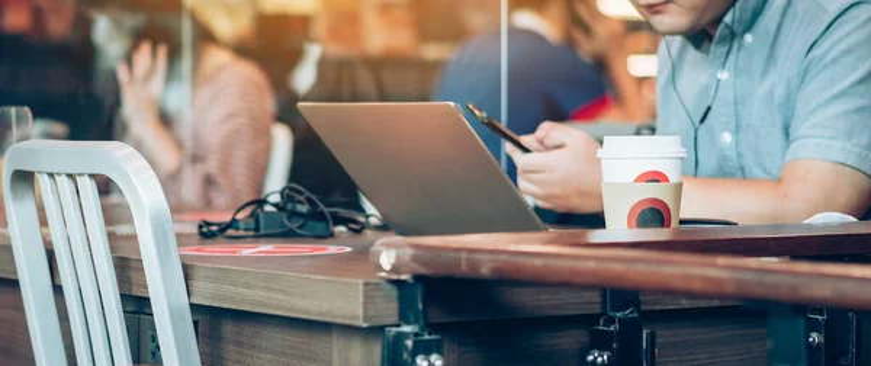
**What is the distance between the white paper coffee cup at (642, 159) and the smartphone at (498, 128), measured point to point?
A) 35 centimetres B) 12 centimetres C) 17 centimetres D) 25 centimetres**
A) 35 centimetres

**Find the distance between the laptop at (423, 169) and the point at (431, 211).
A) 8 centimetres B) 5 centimetres**
A) 8 centimetres

**The white paper coffee cup is how far from the camera?
A) 287 centimetres B) 92 centimetres C) 135 centimetres D) 197 centimetres**
D) 197 centimetres

**Of the two, the smartphone and the coffee cup lid at (642, 147), which one is farther back?
A) the smartphone B) the coffee cup lid**
A) the smartphone

